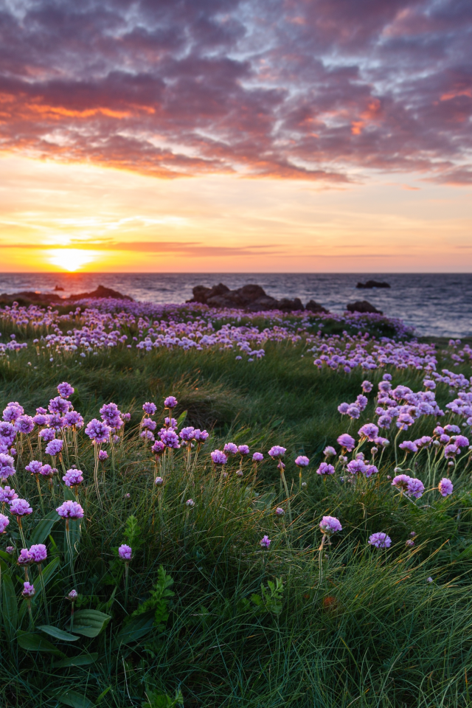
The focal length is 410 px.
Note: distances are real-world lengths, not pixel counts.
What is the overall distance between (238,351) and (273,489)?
15.5 ft

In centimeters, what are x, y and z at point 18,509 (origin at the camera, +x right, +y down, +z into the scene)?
(-94, 67, 176)

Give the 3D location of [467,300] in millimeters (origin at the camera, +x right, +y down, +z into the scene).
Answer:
(30728, -7106, 54469)

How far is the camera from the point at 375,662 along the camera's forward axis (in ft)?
5.96

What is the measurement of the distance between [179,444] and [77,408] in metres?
2.22

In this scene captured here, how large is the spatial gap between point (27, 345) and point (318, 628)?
6.94 metres

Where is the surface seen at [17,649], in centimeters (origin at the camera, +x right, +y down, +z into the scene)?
(-86, 117, 162)

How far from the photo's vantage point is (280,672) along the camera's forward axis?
170cm

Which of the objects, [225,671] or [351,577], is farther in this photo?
[351,577]

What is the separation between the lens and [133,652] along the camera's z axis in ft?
5.91

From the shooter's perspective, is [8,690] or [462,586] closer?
[8,690]

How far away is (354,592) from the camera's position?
1.99m

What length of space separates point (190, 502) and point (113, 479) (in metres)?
0.75

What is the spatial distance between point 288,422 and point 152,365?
241 cm

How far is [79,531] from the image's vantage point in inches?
76.9

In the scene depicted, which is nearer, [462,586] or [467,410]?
[462,586]

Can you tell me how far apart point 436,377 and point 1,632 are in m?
7.00

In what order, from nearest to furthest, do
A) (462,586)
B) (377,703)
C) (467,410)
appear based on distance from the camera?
(377,703), (462,586), (467,410)

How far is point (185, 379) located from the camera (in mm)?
6117

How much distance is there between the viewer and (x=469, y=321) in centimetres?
3288

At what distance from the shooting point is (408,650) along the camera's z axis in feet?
6.12

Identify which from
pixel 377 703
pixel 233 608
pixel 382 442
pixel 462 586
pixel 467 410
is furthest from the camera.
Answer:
pixel 467 410

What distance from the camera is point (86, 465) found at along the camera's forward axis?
2.98 m
